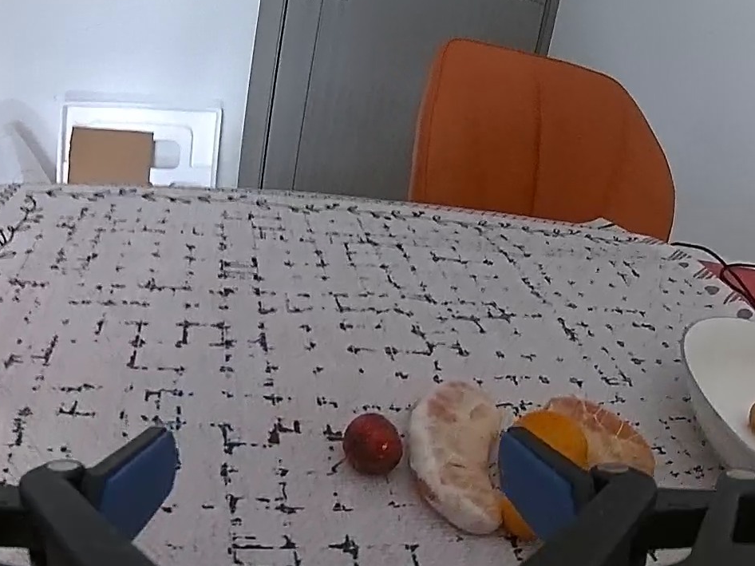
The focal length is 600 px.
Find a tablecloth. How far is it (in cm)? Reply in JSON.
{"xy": [266, 321], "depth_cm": 32.9}
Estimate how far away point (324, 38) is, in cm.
156.8
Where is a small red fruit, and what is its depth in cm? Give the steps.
Position in the image: (373, 442)
Opposite edges: (373, 413), (373, 476)
Size in the image = 476 - 413 = 63 px
Real size ~ 2.7 cm
Distance from the camera = focal length * real size / size in the image = 600 * 2.7 / 63 = 25.7 cm
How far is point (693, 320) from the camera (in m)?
0.435
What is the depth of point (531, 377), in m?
0.322
